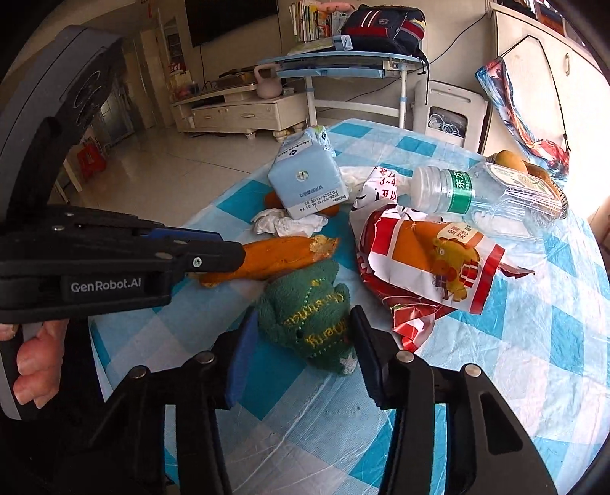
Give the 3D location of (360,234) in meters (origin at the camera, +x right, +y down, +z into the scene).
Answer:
(0.035, -0.013, 0.145)

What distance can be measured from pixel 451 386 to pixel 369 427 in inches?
2.15

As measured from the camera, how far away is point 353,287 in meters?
0.151

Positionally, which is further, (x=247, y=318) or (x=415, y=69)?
(x=415, y=69)

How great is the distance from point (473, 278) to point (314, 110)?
59.69 inches

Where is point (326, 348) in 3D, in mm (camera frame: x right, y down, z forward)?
(10, 45, 108)

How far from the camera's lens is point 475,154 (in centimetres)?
27.3

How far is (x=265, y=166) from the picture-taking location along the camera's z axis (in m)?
0.273

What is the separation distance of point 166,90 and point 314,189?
4.205 meters

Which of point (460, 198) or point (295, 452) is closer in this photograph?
point (295, 452)

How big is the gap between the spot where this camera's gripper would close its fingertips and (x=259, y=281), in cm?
4.9

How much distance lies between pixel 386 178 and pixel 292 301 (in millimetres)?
118

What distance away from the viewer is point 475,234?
0.104 m

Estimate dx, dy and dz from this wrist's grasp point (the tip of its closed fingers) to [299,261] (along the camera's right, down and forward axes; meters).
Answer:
(-0.005, -0.033, 0.018)

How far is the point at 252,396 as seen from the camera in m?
0.108

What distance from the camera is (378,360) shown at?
0.248 ft

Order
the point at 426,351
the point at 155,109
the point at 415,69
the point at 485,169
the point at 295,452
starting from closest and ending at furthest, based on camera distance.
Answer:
the point at 295,452, the point at 426,351, the point at 485,169, the point at 415,69, the point at 155,109

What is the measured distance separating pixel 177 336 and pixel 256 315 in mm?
72

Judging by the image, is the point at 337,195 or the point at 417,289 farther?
the point at 337,195

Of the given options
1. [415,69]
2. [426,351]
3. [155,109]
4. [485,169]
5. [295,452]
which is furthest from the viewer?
[155,109]

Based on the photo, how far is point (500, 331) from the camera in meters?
0.112

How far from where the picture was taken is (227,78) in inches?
52.99

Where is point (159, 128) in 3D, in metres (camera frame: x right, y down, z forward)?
(-2.391, -2.085, 2.894)

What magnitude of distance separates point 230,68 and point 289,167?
2299 millimetres

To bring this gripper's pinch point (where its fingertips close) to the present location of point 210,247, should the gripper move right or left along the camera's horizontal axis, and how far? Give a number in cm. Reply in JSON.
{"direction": "left", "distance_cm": 5.0}

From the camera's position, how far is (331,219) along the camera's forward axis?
0.197 meters

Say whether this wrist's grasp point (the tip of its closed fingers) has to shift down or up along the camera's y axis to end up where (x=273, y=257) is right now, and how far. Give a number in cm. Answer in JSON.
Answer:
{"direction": "up", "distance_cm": 3.5}
